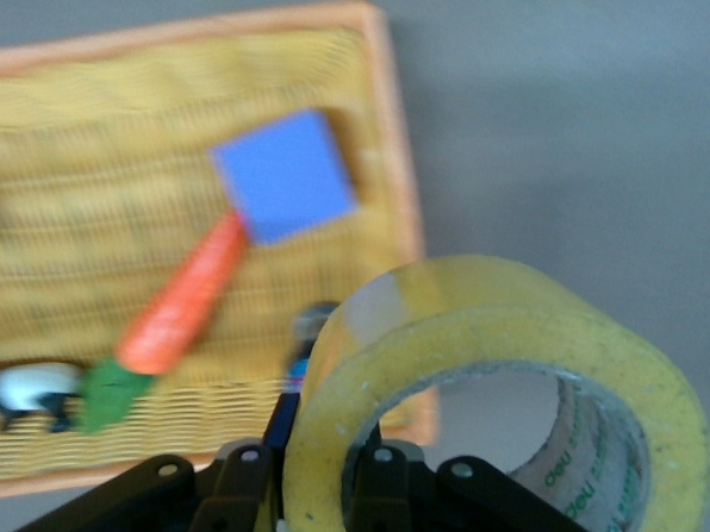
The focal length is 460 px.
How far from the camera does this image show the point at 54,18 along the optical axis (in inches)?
11.18

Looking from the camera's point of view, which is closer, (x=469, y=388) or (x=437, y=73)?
(x=437, y=73)

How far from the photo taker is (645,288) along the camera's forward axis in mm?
365

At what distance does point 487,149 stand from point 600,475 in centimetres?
23.2

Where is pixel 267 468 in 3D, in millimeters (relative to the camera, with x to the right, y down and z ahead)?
(-22, 50, 113)

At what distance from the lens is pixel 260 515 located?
9.1 centimetres

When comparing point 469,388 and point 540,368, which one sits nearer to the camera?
point 540,368

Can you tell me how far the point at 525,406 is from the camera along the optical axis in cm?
39.9

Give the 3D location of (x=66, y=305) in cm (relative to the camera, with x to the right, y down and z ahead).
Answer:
(-21.7, 2.9, 34.4)

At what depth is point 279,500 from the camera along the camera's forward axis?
125 mm

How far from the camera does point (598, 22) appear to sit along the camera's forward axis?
0.30 meters

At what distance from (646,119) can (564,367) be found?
0.29m

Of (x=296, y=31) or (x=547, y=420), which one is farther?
(x=547, y=420)

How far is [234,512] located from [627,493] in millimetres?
110

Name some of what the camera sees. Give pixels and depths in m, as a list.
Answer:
- yellow tray (399, 152): 0.256 m
- orange carrot (185, 295): 0.312 m
- tape (493, 319): 0.108 m
- black-and-white toy (24, 394): 0.334 m

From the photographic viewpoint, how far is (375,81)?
24.7 cm

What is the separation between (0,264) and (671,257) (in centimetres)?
50.4

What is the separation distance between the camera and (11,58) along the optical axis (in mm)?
239
